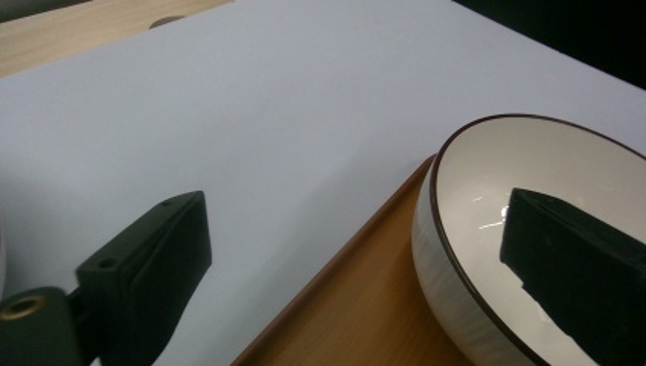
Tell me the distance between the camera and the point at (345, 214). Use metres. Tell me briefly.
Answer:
Looks like 0.183 metres.
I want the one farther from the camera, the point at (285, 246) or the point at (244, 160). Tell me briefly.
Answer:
Farther: the point at (244, 160)
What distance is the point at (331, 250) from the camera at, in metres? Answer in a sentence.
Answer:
I'd say 0.169 metres.
